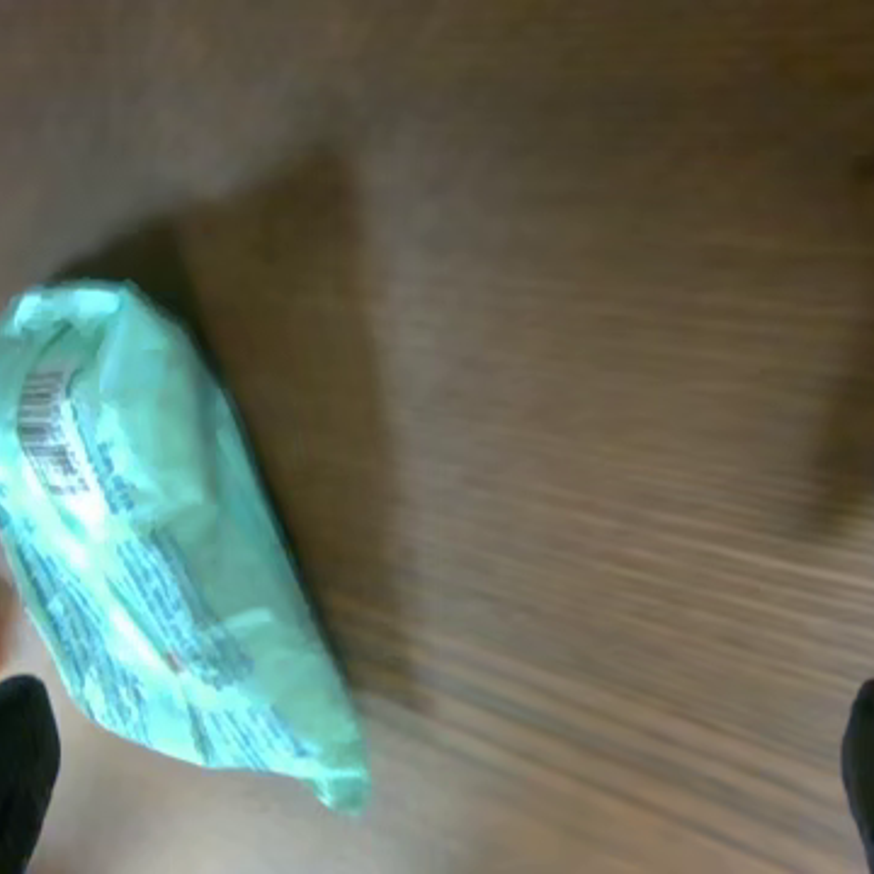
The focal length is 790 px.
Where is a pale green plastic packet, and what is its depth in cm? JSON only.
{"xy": [117, 484], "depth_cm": 13.6}
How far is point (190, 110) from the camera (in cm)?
13.5
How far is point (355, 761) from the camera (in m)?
0.18
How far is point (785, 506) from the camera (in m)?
0.11
